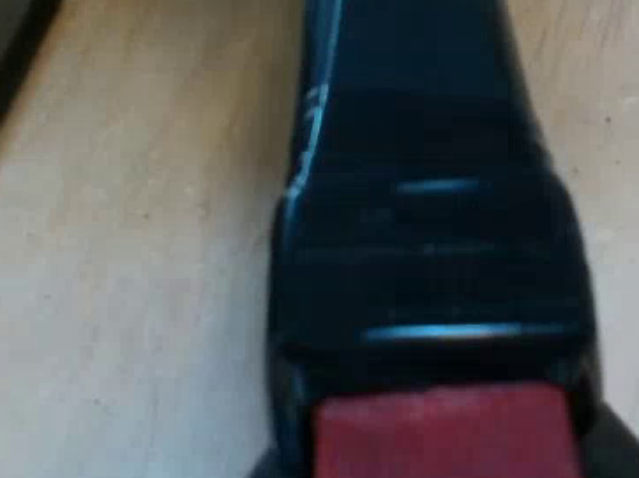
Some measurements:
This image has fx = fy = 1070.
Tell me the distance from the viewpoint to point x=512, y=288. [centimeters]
8.3
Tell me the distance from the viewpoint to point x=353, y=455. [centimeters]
7.7
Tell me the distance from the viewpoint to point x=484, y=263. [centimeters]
8.5
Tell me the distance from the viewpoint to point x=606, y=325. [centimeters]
23.6
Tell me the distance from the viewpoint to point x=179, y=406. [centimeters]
23.7
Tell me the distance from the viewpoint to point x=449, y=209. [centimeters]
8.9
